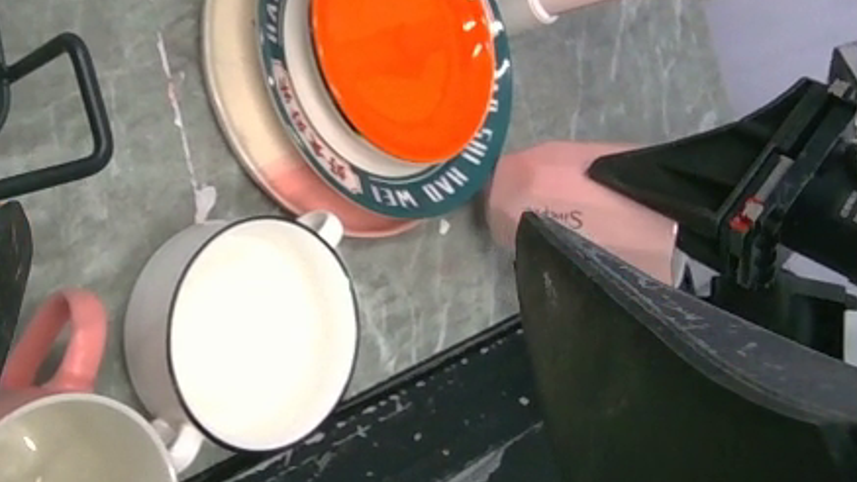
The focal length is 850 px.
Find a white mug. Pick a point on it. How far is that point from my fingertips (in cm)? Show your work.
Where the fingertips would meet: pixel (268, 228), depth ≈ 14.9 cm
White mug: pixel (240, 330), depth ≈ 40.1 cm
Ahead = object depth - fingertip depth = 40.1 - 14.9 = 25.2 cm
Right of the fingertips ≈ -2.4 cm
Down from the fingertips ≈ 7.8 cm
Straight-line distance = √(ahead² + right² + down²) = √(25.2² + (-2.4)² + 7.8²) = 26.5 cm
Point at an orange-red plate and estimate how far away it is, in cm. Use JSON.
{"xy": [401, 16], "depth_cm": 50.9}
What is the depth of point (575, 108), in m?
0.653
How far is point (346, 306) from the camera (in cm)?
41.6
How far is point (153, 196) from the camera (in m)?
0.421
